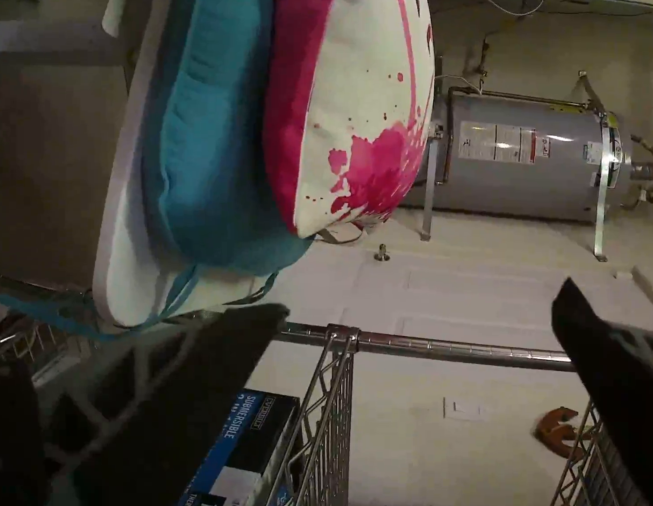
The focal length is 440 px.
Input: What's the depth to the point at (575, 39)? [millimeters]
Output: 2095 millimeters
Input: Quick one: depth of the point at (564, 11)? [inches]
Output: 69.7 inches
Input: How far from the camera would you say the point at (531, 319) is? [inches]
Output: 58.9 inches
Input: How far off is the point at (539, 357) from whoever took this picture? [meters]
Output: 0.508 meters
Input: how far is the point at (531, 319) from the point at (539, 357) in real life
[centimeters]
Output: 110.3 centimeters
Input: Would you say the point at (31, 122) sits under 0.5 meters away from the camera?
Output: no
